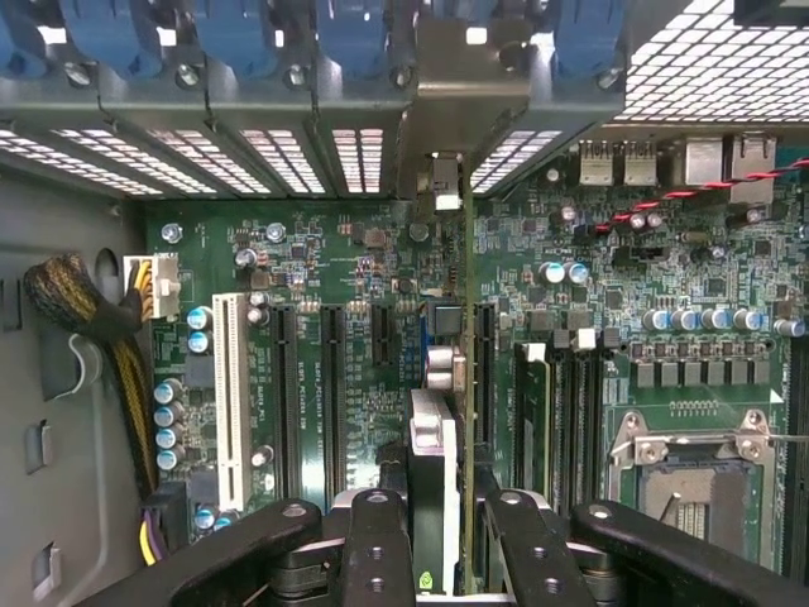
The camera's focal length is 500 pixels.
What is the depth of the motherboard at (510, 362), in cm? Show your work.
Actual size: about 27.5 cm
Opposite edges: (153, 347), (789, 374)
Apparent size = sqrt((789 - 153)^2 + (374 - 347)^2) = 637 px
Distance = focal length * actual size / apparent size = 500 * 27.5 / 637 = 21.6 cm
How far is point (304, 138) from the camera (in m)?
0.117
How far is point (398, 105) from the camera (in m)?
0.099
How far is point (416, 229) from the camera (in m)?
0.206
